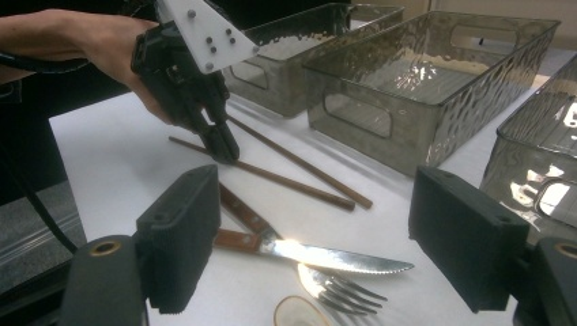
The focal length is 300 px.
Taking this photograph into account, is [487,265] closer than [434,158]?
Yes

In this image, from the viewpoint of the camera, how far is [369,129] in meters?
0.31

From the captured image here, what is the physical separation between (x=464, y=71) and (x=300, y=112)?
0.25 m

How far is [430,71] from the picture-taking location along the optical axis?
1.445 ft

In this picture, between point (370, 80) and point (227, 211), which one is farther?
point (370, 80)

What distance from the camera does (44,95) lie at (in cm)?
106.8

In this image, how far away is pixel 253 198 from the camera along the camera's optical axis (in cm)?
27.4

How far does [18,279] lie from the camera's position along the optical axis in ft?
3.43

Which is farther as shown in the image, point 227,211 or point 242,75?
point 242,75

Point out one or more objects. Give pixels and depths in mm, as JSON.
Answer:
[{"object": "serrated knife", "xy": [320, 257], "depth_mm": 214}]

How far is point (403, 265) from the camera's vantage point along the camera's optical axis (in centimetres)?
19.5

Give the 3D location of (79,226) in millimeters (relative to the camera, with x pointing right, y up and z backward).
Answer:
(-817, -247, -1150)

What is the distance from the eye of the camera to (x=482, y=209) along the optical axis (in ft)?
0.24

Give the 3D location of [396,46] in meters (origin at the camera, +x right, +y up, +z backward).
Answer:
(0.151, 0.162, -0.410)

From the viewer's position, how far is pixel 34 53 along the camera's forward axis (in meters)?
0.27

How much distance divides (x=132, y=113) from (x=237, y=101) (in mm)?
161

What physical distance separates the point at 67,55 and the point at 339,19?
0.45 meters

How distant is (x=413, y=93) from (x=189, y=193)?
38.3 centimetres
